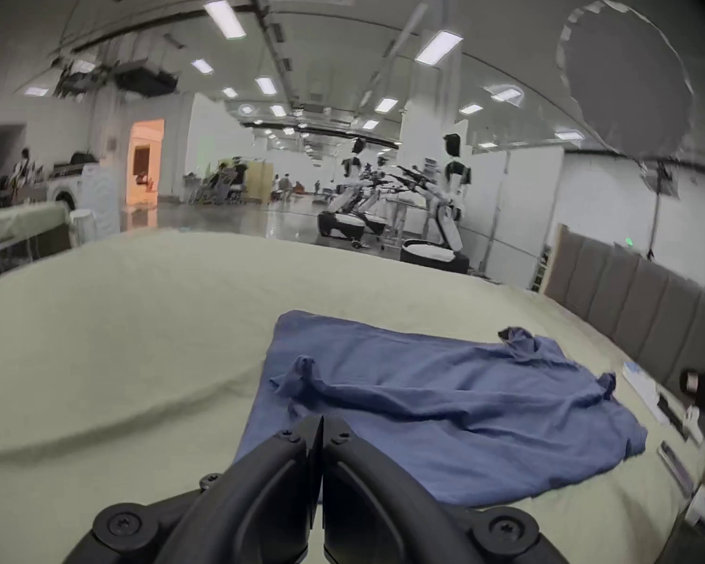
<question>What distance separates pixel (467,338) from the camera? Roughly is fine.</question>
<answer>About 0.51 m.</answer>
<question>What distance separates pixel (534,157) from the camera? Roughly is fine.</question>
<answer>About 2.51 m.</answer>
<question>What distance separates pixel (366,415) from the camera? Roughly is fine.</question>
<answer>About 0.25 m.</answer>
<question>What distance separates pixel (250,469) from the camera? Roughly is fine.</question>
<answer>About 0.07 m.</answer>
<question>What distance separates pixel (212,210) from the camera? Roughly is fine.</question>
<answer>About 5.51 m.</answer>
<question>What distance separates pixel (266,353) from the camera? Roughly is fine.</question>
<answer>About 0.32 m.</answer>
